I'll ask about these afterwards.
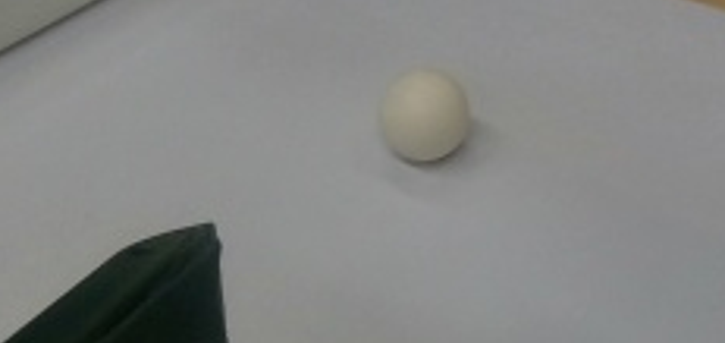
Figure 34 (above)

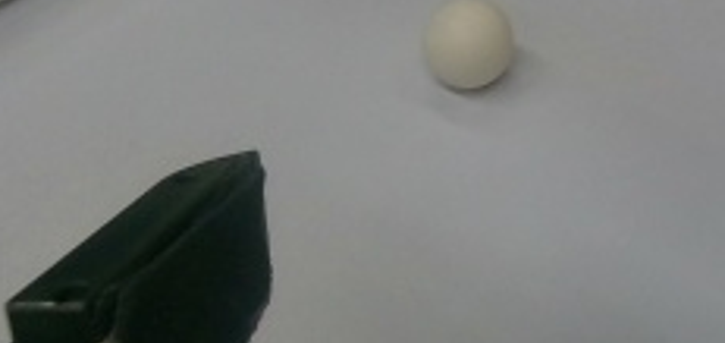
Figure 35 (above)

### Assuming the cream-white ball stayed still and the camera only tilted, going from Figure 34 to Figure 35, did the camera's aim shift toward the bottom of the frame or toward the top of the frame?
toward the bottom of the frame

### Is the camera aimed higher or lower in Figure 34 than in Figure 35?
higher

